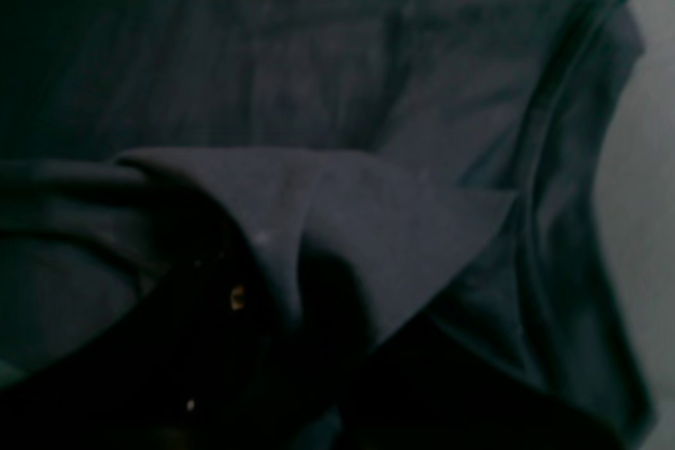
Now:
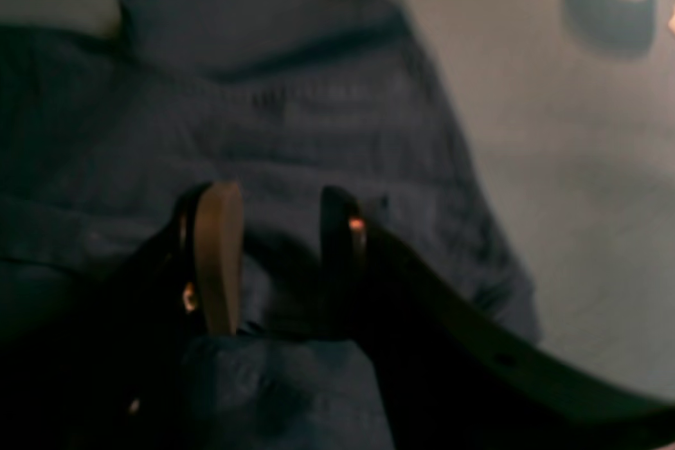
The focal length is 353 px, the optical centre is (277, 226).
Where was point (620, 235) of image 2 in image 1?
out of view
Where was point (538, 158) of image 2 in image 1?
out of view
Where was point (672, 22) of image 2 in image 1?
out of view
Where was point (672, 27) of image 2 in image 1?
out of view
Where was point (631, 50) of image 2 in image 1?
out of view
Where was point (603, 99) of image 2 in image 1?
out of view
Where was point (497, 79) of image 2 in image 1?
out of view
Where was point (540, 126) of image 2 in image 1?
out of view
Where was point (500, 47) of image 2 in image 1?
out of view
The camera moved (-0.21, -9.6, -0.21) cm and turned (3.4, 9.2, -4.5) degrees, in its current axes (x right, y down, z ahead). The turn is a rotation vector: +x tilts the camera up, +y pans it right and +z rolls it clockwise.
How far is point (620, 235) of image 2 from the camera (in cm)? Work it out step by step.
In image 1: out of view, so can't triangulate
Depth ≈ 17.4 cm
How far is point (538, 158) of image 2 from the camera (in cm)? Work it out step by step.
In image 1: out of view, so can't triangulate
Depth ≈ 18.8 cm
